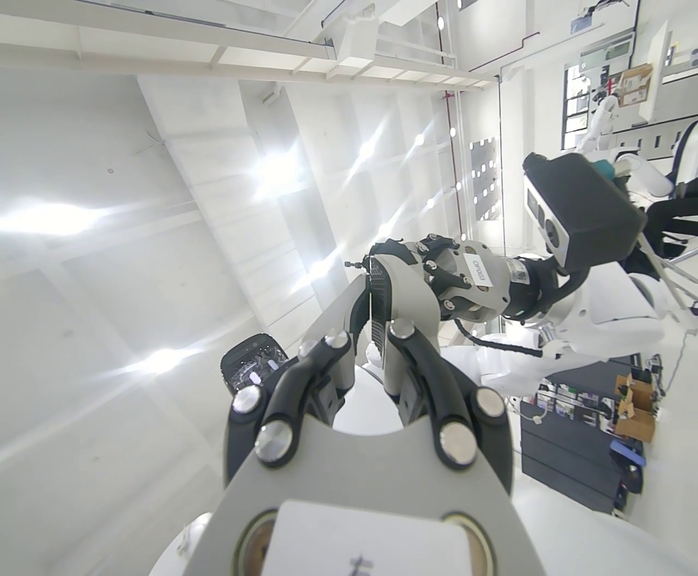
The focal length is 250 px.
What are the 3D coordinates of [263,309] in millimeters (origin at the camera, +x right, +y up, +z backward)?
(-2239, -835, -5101)

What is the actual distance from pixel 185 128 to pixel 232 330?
365.4 centimetres

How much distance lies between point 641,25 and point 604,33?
0.746m

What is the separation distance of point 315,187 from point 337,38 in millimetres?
2674

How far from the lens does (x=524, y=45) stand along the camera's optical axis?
5745mm

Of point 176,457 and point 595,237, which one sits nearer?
point 595,237

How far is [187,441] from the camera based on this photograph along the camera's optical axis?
13.604 feet

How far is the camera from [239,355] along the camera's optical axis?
2.067 ft

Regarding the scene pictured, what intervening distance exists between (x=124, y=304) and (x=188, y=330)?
99.3 cm

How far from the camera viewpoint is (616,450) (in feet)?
11.348

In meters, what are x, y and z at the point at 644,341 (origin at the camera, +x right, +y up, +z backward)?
(0.252, -0.066, -0.222)

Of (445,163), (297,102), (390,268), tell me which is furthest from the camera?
(445,163)

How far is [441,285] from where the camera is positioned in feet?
0.636

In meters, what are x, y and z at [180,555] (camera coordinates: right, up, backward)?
(-0.261, -0.395, -0.331)

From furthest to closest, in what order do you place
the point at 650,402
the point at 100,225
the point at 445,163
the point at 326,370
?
the point at 445,163 → the point at 100,225 → the point at 650,402 → the point at 326,370

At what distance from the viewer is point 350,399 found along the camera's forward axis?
45.7 centimetres

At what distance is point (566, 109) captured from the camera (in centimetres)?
562.1

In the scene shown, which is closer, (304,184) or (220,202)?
(220,202)

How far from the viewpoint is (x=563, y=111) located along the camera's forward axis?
18.614 ft

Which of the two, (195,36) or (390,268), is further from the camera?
(195,36)

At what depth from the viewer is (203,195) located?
4243 mm

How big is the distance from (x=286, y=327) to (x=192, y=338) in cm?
171.8

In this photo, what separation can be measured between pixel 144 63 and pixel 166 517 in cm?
702.9
